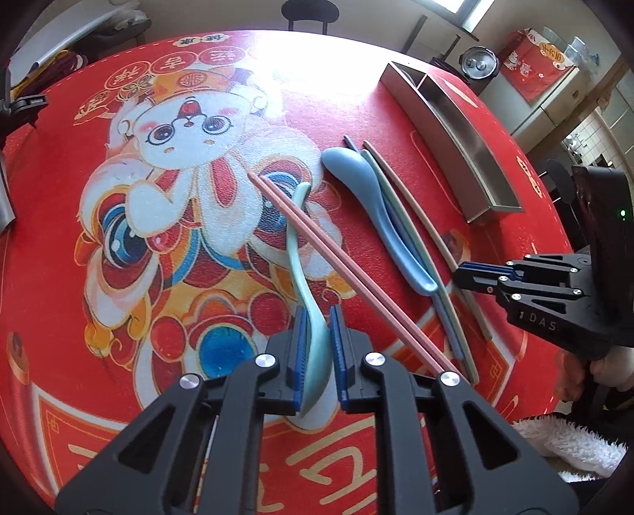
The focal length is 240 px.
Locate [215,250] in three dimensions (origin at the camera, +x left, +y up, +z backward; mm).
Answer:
(65, 2, -148)

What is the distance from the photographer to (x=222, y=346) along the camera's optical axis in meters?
0.128

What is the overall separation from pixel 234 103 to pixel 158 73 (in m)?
0.153

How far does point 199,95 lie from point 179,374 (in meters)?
0.261

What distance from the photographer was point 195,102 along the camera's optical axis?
194mm

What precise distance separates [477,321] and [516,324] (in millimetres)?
74

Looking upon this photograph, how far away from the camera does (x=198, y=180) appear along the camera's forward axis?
0.163 metres

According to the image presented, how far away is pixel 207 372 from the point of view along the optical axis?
0.392 ft

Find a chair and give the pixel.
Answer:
(307, 15)

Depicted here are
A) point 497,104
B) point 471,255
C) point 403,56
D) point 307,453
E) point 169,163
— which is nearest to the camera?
point 307,453

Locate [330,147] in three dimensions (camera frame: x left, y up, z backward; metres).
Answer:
(-0.012, 0.099, -0.211)

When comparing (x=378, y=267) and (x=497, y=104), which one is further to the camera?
(x=497, y=104)

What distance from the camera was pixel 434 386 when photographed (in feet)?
0.214

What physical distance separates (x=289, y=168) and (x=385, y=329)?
0.469 ft

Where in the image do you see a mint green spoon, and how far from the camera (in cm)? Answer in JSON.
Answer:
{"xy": [318, 336], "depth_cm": 11.0}

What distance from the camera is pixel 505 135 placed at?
429 mm

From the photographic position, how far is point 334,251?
132mm

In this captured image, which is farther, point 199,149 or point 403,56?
point 403,56

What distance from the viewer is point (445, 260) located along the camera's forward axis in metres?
0.197
